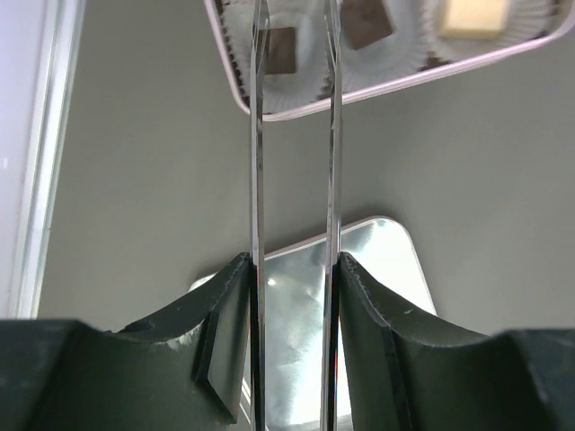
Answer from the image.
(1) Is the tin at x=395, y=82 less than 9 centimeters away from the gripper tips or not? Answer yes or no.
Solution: No
